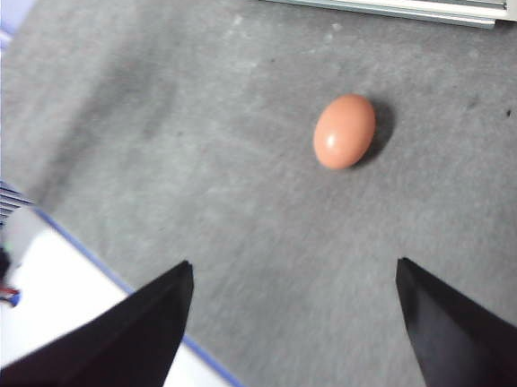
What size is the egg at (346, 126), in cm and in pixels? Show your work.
Actual span ≈ 5.8 cm
Edge pixels: (326, 166), (362, 96)
Span in pixels = sqrt((362 - 326)^2 + (166 - 96)^2) = 79 px
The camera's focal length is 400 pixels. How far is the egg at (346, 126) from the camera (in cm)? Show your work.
Distance from the camera = focal length * actual span / span in pixels = 400 * 5.8 / 79 = 29.4 cm
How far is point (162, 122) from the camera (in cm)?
44.2
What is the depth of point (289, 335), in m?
0.299
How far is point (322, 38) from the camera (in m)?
0.375
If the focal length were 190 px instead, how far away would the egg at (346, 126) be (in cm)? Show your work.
Distance from the camera = focal length * actual span / span in pixels = 190 * 5.8 / 79 = 13.9 cm
